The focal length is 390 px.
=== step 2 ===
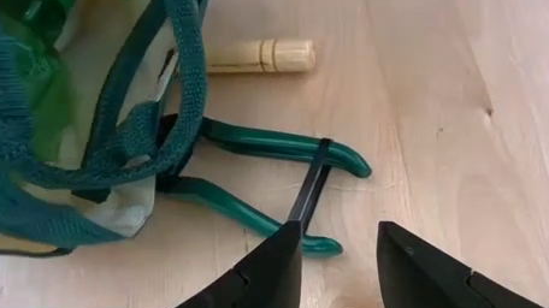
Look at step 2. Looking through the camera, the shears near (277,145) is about 0.19 m away.
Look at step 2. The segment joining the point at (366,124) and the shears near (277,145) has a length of 0.05 m.
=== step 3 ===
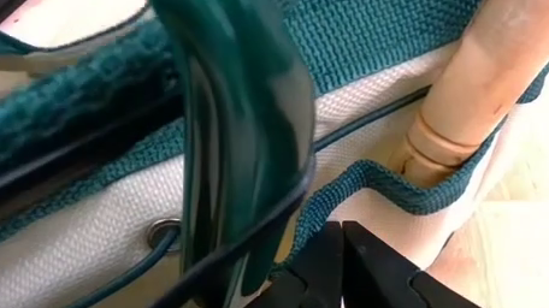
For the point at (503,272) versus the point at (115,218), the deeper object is the point at (503,272).
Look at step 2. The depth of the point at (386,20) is 0.23 m.
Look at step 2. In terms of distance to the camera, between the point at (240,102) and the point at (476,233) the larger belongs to the point at (240,102).
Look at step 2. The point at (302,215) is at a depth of 0.18 m.
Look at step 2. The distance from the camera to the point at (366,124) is 0.20 m.
